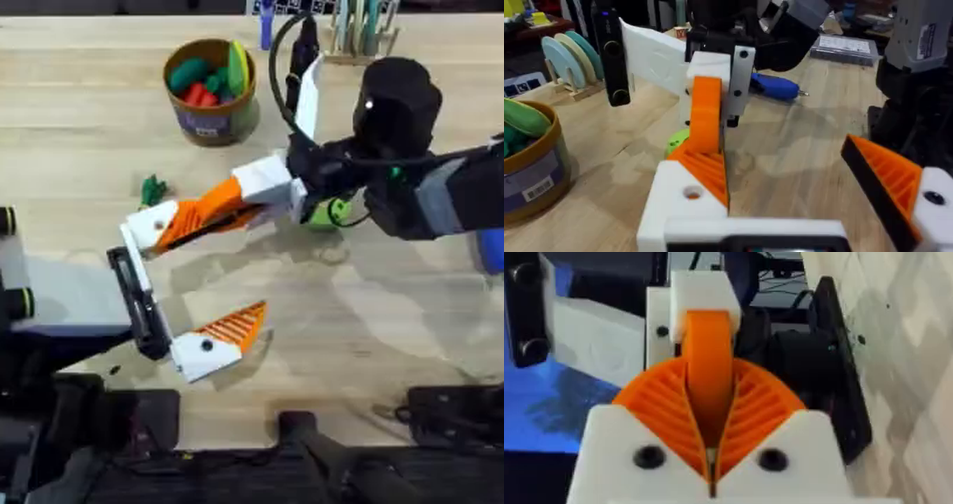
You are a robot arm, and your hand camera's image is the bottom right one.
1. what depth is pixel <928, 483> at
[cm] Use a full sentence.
The camera is separated from pixel <928, 483> by 30.7 cm.
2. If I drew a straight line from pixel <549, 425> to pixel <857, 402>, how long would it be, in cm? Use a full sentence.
The distance from pixel <549, 425> to pixel <857, 402> is 224.3 cm.
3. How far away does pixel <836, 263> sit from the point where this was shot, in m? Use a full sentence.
Pixel <836, 263> appears at a camera distance of 0.476 m.
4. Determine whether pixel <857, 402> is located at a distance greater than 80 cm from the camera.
no
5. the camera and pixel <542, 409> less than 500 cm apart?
yes
